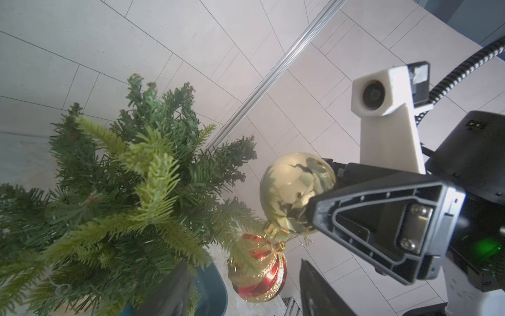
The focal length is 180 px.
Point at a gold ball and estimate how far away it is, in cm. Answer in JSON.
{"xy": [298, 177], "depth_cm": 12.7}
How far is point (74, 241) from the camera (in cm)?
10.6
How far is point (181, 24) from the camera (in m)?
0.426
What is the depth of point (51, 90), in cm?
38.1
